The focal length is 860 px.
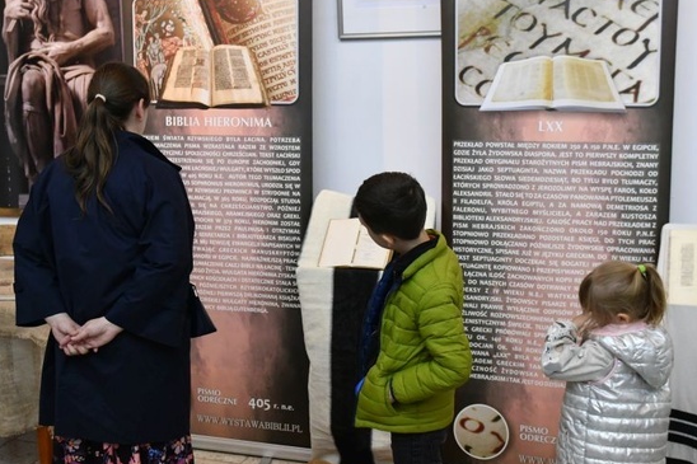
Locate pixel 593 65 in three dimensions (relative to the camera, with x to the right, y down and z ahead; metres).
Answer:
(0.81, -0.55, 2.85)

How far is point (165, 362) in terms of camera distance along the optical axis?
218cm

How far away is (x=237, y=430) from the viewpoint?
3.52 metres

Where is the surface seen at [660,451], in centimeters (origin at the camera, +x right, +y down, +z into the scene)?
(81, 57, 224)

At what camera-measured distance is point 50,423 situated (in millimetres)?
2268

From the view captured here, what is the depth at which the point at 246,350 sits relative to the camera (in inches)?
136

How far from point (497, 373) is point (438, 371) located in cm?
115

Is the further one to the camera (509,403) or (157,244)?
(509,403)

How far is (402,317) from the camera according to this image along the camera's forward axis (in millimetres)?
2084

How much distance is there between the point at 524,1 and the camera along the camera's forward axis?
2.89 meters

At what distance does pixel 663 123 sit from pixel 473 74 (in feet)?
2.12

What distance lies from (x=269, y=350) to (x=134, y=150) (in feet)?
4.90

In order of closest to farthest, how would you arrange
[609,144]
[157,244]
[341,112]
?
[157,244] < [609,144] < [341,112]

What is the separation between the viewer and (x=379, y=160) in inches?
133

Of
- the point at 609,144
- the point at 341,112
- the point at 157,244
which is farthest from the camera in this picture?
the point at 341,112

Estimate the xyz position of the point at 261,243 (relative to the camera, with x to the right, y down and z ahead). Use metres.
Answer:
(-0.34, 0.04, 3.36)

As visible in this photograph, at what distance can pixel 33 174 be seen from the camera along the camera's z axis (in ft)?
13.1

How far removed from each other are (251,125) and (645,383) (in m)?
1.77

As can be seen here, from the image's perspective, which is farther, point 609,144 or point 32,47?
point 32,47

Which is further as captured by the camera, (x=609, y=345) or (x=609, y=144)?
(x=609, y=144)

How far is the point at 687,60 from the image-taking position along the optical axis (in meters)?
2.95

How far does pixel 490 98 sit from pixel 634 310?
1.06m

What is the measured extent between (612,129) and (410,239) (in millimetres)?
1115
